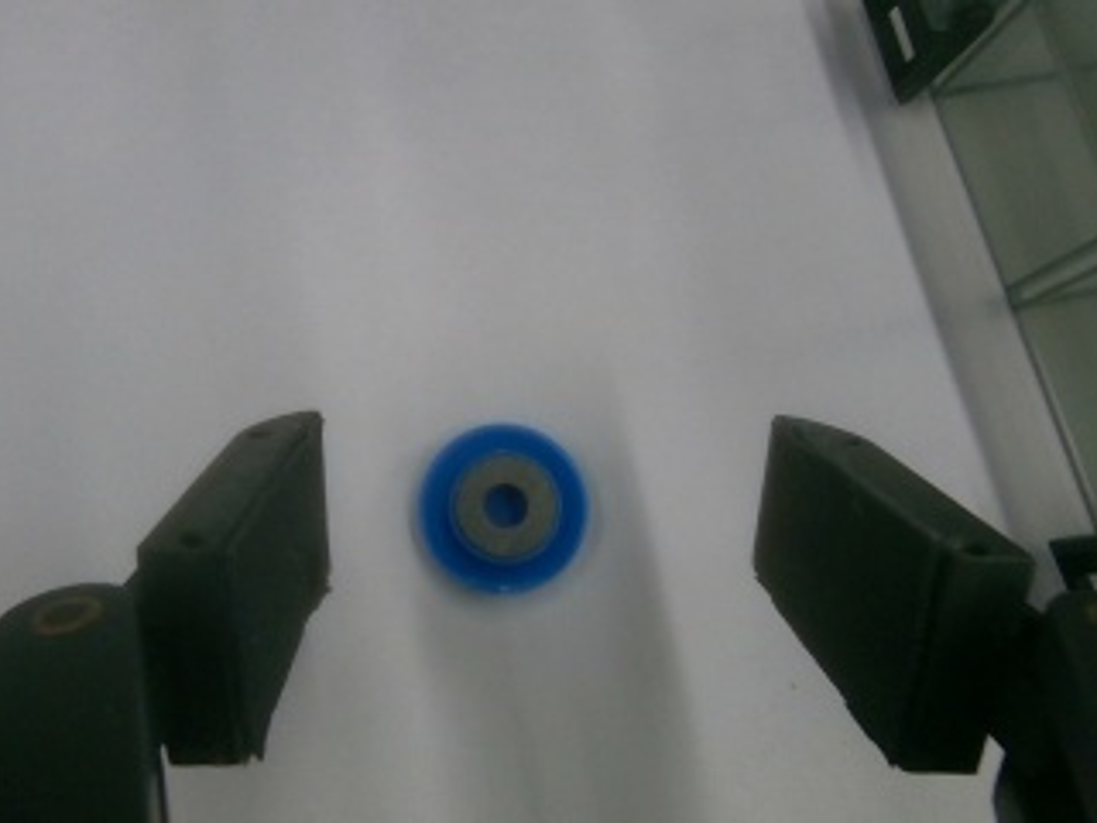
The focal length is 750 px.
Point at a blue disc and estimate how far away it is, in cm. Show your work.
Position in the image: (505, 536)
Endpoints: (419, 509), (587, 509)
Apparent size = 587 - 419 = 168 px
True size ≈ 2.9 cm
Depth = focal length · true size / apparent size = 750 · 2.9 / 168 = 12.9 cm
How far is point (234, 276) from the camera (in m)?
0.14
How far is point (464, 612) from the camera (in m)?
0.13
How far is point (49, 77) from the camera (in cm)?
15.0
